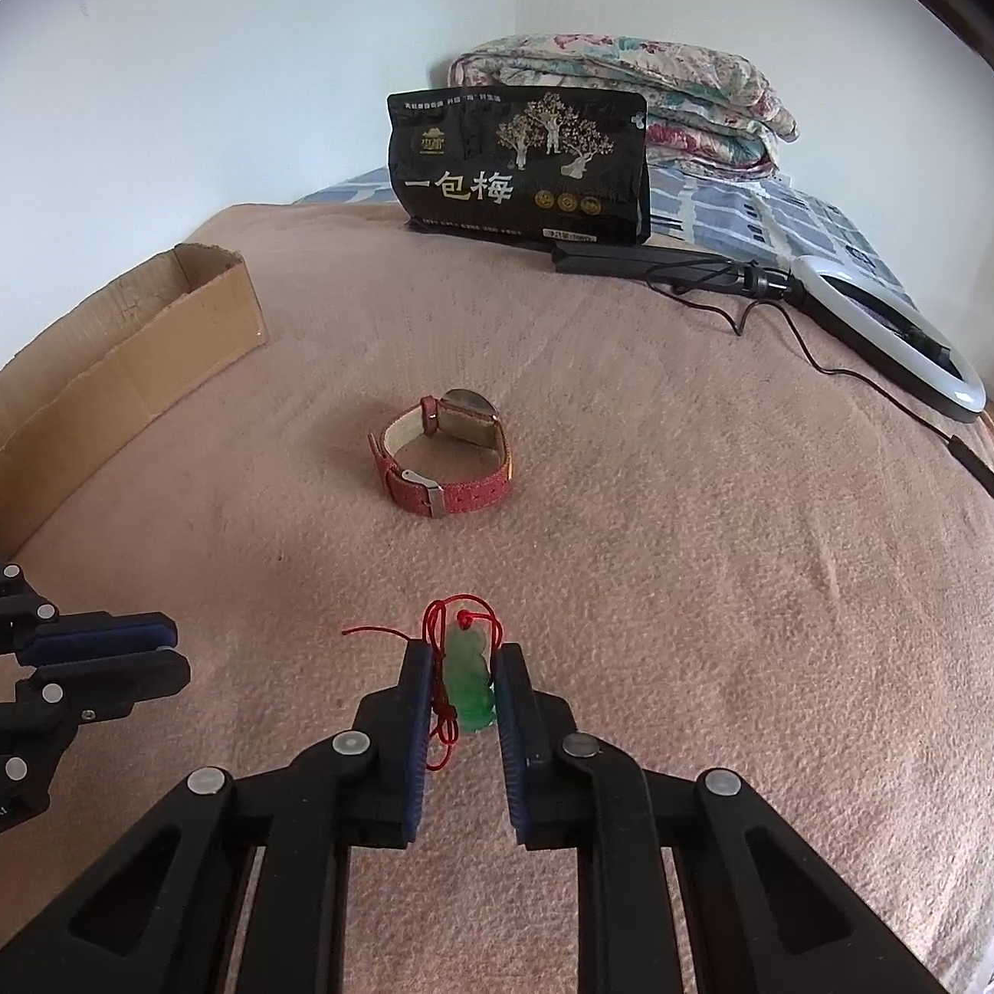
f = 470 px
Q1. Hey, how wide's the red-strapped watch?
A1. 56 mm

Q2. Estimate the real-world distance between the black snack bag seen at 548,165 and the cardboard box seen at 173,321.
A2. 302 mm

Q3. Which one is deeper in the image, the black snack bag or the cardboard box?
A3. The black snack bag

